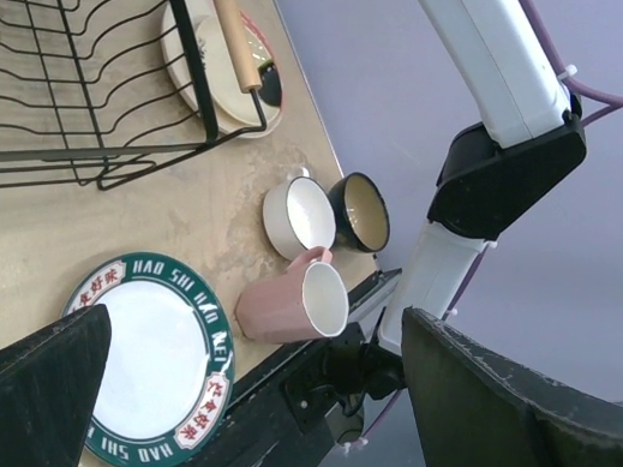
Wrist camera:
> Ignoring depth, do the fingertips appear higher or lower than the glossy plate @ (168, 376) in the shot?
Higher.
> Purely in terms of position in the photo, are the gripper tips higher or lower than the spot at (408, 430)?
Higher.
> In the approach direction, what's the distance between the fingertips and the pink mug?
Approx. 21.8 centimetres.
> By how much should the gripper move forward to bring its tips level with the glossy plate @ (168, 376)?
Approx. 15.1 centimetres.
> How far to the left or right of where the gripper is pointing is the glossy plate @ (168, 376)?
Left by 10.1 centimetres.
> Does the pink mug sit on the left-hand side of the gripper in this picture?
No.
